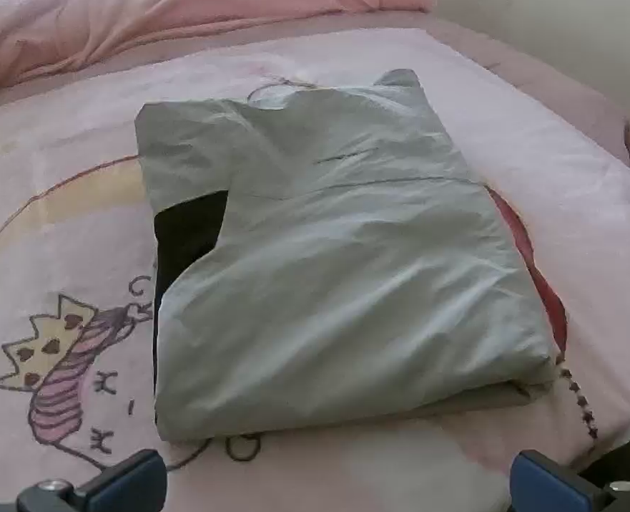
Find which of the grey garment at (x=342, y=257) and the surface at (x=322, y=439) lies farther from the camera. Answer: The grey garment at (x=342, y=257)
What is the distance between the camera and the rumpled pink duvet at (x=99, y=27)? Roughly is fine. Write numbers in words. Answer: Eighty-eight centimetres
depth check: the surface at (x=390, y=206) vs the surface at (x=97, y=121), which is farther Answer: The surface at (x=97, y=121)
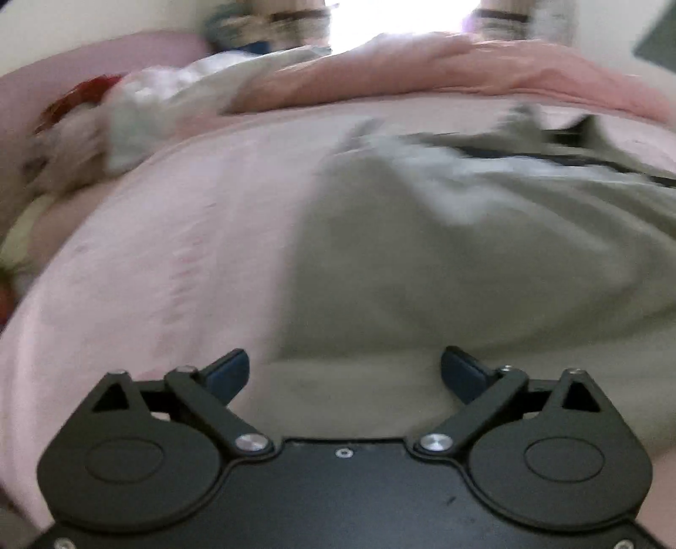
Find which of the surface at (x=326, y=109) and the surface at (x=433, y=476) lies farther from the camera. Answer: The surface at (x=326, y=109)
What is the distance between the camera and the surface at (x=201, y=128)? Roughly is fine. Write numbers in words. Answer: Sixty centimetres
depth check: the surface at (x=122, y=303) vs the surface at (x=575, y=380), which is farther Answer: The surface at (x=122, y=303)
